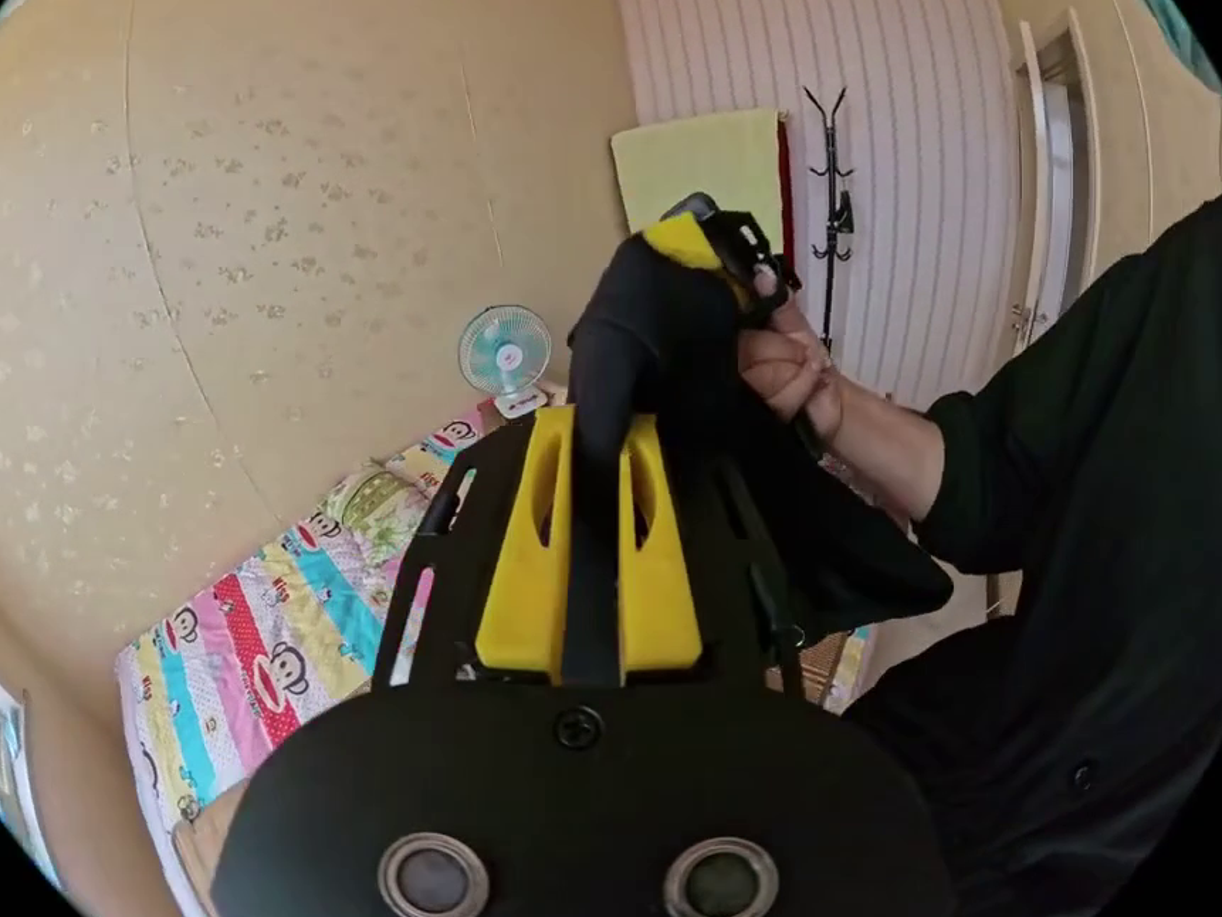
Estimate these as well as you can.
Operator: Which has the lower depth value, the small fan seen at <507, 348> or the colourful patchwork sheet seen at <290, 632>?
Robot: The colourful patchwork sheet.
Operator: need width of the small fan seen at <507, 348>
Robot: 0.40m.
